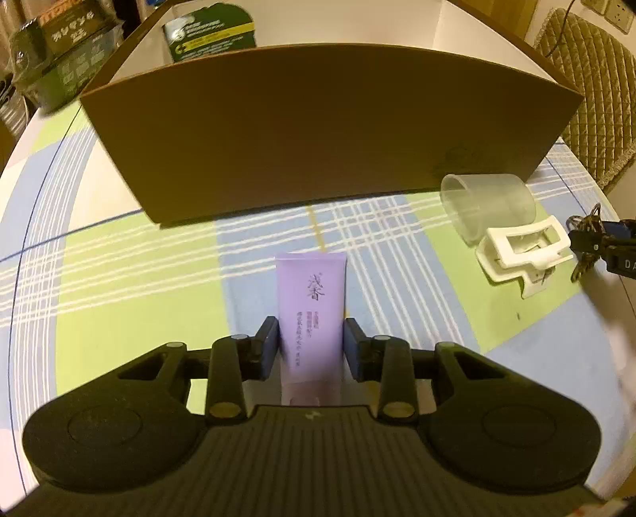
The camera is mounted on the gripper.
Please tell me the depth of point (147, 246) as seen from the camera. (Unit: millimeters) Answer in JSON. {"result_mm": 193}
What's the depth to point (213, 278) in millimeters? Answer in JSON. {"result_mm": 183}
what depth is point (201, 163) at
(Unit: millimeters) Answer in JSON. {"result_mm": 157}
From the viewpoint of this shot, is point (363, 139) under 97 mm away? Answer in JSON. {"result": false}
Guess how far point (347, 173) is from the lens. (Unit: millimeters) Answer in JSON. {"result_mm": 188}
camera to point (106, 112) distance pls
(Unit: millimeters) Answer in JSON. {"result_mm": 108}
